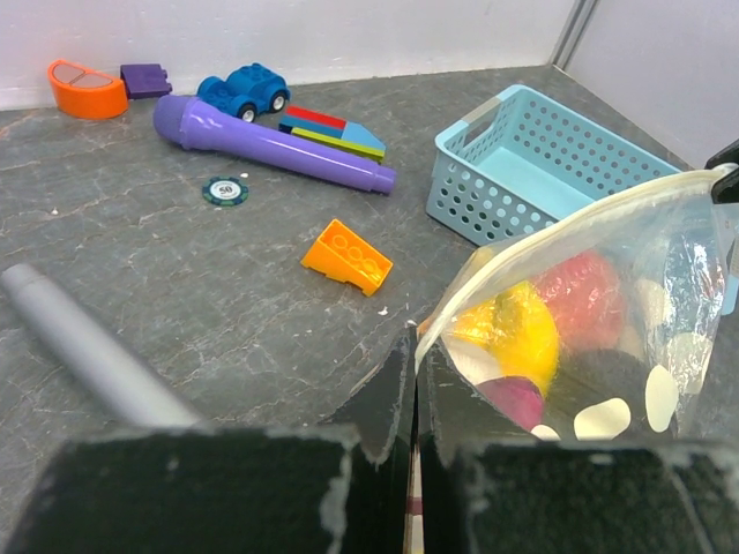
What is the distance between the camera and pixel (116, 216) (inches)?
~17in.

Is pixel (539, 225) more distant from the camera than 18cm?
Yes.

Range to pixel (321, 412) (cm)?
~35cm.

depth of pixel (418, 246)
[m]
~0.48m.

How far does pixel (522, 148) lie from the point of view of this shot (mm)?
~611mm.

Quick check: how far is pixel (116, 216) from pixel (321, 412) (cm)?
~24cm.

